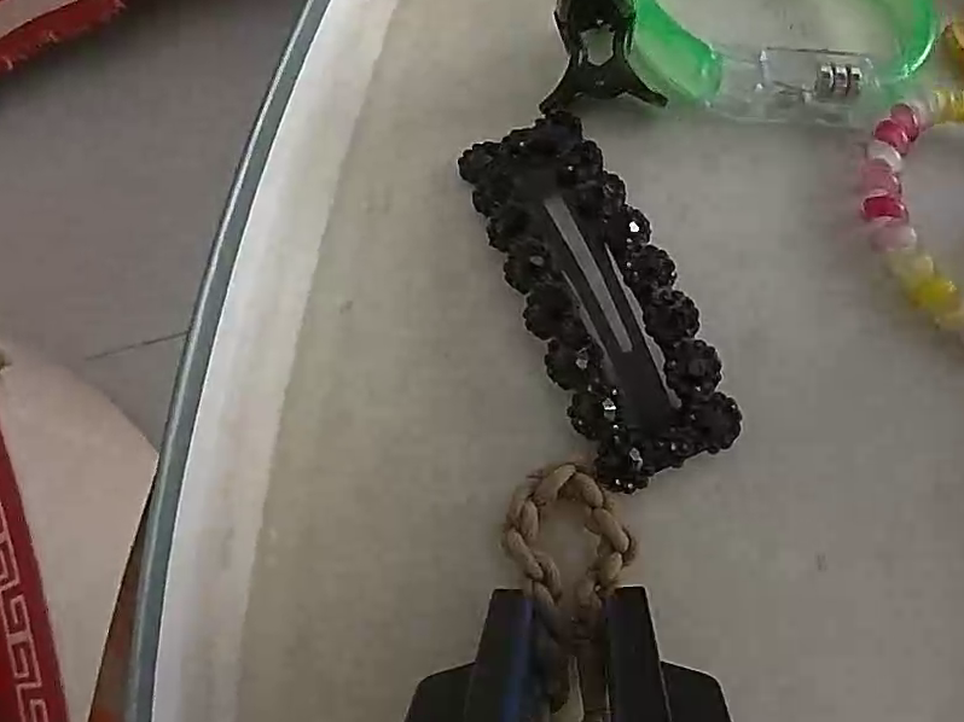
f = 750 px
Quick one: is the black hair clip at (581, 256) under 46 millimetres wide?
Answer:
yes
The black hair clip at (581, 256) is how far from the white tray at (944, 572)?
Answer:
93 millimetres
